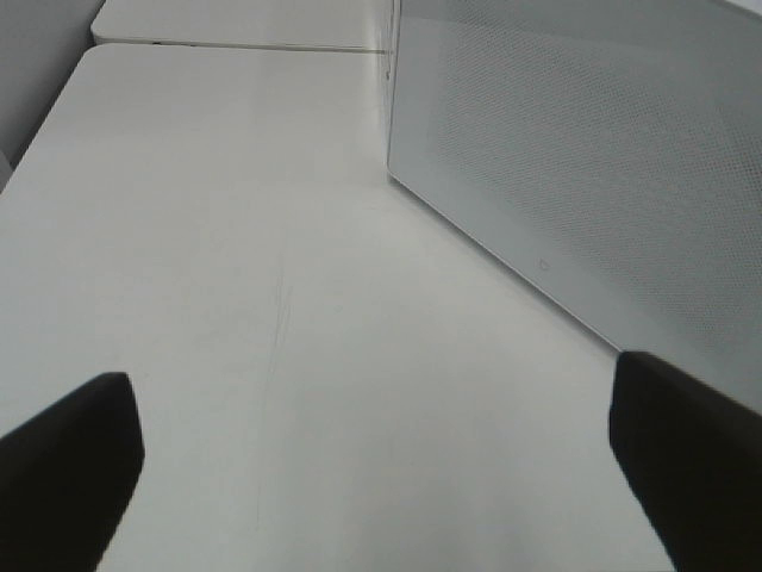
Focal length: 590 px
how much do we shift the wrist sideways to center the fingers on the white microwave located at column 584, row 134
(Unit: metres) Probably 0.130m right.
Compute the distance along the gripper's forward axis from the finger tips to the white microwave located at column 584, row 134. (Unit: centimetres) 26.3cm.
